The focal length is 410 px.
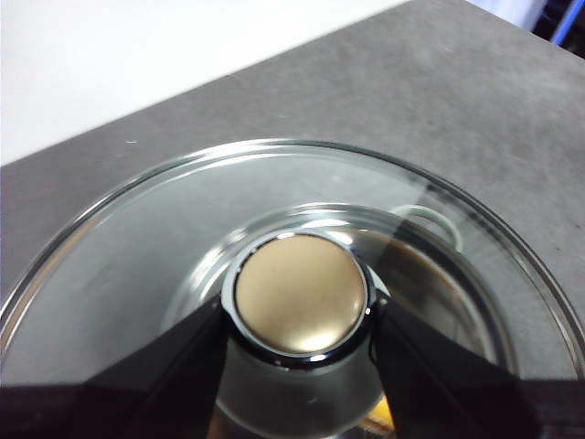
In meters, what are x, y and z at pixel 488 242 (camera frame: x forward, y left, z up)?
(0.217, -0.098, -0.012)

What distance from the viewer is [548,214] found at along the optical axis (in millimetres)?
539

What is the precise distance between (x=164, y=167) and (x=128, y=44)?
421 mm

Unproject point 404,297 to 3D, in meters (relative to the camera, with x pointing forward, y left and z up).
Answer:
(0.216, -0.055, -0.041)

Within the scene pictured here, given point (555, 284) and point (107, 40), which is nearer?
point (555, 284)

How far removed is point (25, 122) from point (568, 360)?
61.6 centimetres

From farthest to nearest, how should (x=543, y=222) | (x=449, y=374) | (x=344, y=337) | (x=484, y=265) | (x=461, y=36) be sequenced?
(x=461, y=36)
(x=543, y=222)
(x=484, y=265)
(x=344, y=337)
(x=449, y=374)

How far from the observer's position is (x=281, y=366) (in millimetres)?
104

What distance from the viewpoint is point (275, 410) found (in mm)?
118

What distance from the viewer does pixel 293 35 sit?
2.396 ft

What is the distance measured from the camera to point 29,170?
21.81 inches

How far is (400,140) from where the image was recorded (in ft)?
2.02

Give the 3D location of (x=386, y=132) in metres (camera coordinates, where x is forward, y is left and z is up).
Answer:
(0.624, -0.131, 0.132)

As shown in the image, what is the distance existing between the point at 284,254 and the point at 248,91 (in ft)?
1.97

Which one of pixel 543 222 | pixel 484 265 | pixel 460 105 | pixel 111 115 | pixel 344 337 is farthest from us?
pixel 460 105

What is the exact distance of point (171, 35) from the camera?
584 millimetres

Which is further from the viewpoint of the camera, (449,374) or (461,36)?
(461,36)

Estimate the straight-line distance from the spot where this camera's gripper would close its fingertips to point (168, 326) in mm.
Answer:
111

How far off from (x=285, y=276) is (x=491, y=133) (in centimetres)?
61.1

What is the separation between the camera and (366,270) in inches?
4.72

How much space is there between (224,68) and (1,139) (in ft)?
1.09

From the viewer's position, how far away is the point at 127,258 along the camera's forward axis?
227mm

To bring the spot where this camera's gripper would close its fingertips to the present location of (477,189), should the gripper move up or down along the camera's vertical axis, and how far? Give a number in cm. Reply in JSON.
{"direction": "up", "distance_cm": 6.7}

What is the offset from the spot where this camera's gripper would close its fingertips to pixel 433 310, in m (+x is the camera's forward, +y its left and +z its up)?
(0.075, -0.067, -0.018)

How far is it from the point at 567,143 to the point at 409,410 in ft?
2.18

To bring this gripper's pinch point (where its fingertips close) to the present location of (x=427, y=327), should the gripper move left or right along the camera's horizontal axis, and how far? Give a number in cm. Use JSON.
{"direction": "right", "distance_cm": 3.2}

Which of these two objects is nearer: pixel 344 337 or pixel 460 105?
pixel 344 337
